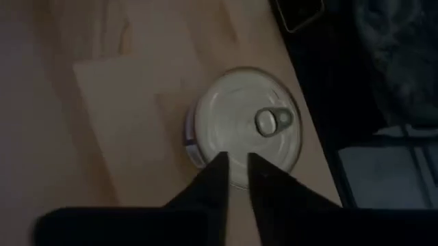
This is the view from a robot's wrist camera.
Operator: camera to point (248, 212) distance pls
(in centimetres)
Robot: 18.7 cm or so.
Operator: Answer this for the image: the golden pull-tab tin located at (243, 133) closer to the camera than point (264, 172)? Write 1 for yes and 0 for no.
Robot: 0
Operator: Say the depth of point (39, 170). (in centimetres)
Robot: Looks like 13.3 cm.
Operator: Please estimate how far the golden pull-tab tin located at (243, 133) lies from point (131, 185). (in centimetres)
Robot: 8.5 cm or so.
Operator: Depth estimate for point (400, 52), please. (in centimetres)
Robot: 42.4 cm.
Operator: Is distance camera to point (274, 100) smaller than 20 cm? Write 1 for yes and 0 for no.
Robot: 1
